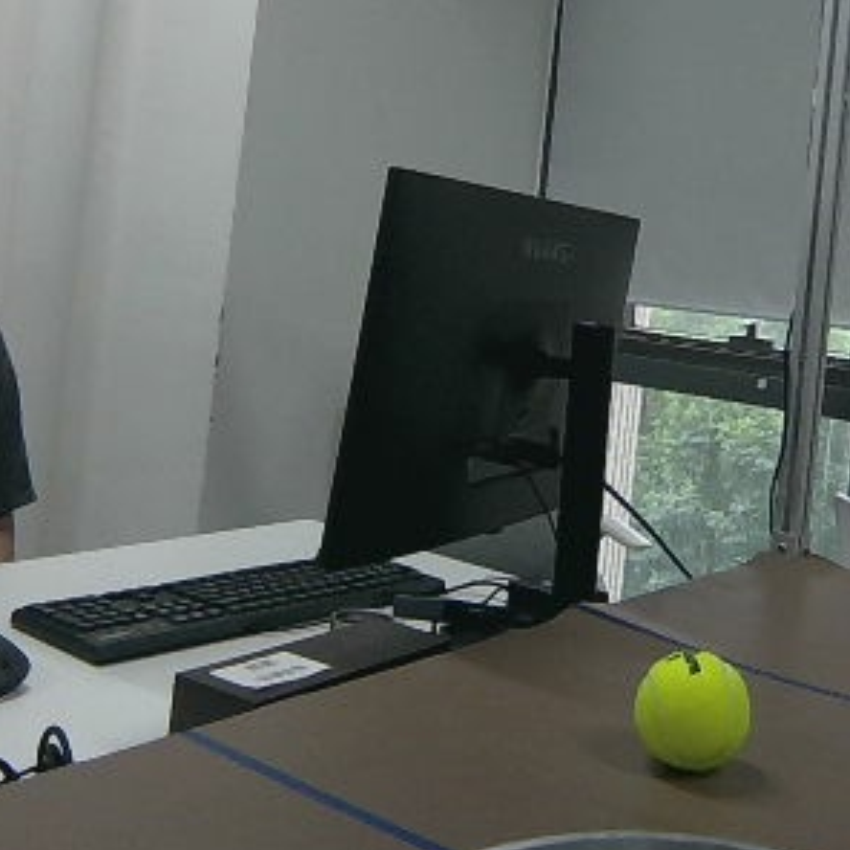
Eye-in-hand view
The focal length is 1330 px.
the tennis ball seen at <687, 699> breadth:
6 centimeters
